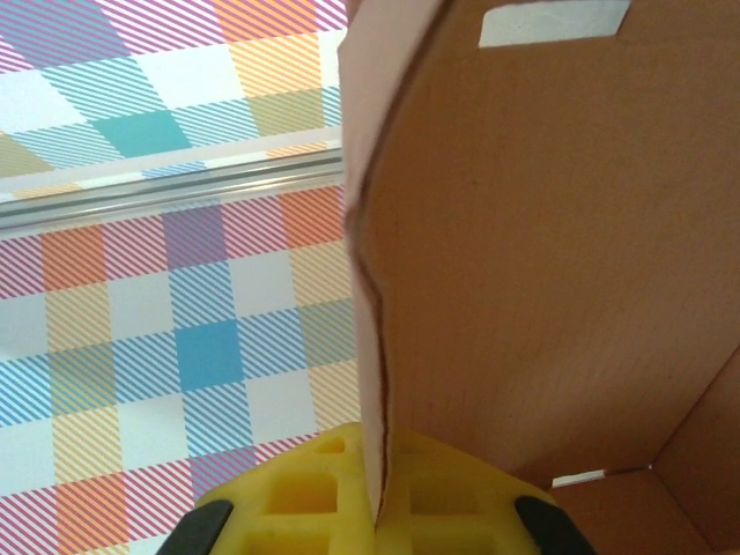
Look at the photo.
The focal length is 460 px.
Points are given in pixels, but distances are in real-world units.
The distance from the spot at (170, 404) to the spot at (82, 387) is twelve centimetres.
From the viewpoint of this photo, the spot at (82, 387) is sixty-two centimetres away.
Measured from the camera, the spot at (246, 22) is forty-one centimetres away.
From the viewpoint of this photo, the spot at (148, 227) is sixty-seven centimetres away.
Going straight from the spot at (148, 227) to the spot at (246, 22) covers thirty-seven centimetres.
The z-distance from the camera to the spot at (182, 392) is sixty-two centimetres.
